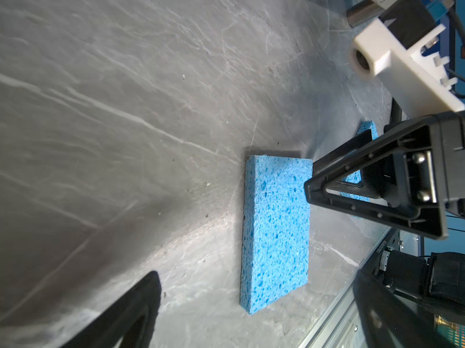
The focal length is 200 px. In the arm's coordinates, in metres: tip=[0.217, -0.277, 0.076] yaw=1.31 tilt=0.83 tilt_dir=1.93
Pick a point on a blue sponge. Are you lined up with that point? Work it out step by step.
Blue sponge: pixel (275, 253)
Spot straight below the gripper: (203, 245)
Error right in the picture: about 0.058 m
Error up in the picture: about -0.018 m
Picture right, in the arm's axes = (cos(yaw), sin(yaw)) = (cos(1.31), sin(1.31)) = (0.258, 0.966)
Picture up, in the arm's axes = (-sin(yaw), cos(yaw)) = (-0.966, 0.258)
Move = error right * picture right + error up * picture up = 0.058 * (0.258, 0.966) + (-0.018) * (-0.966, 0.258) = (0.032, 0.051) m
Target = tip + move = (0.217, -0.277) + (0.032, 0.051) = (0.249, -0.226) m
Distance to move = sqrt(0.032^2 + 0.051^2) = 0.060 m
Lined up (within 0.02 m)? 0.060 >= 0.02, so no
